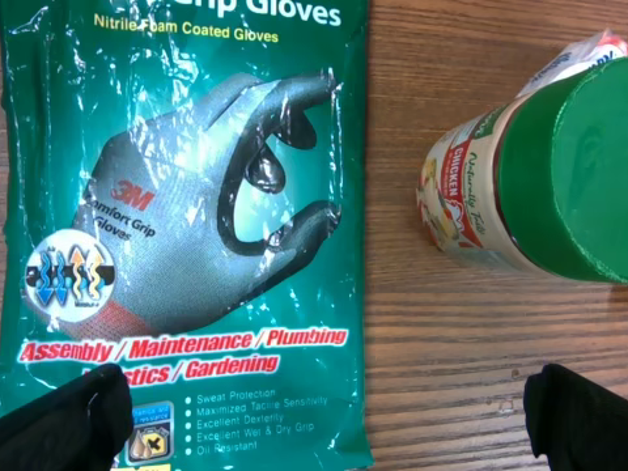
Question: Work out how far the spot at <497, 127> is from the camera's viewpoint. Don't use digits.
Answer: One hundred thirty-six millimetres

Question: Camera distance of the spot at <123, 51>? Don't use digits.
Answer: One hundred fifty-three millimetres

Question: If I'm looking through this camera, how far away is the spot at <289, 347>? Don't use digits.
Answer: One hundred sixty-six millimetres

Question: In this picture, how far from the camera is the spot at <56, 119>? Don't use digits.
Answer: One hundred fifty millimetres

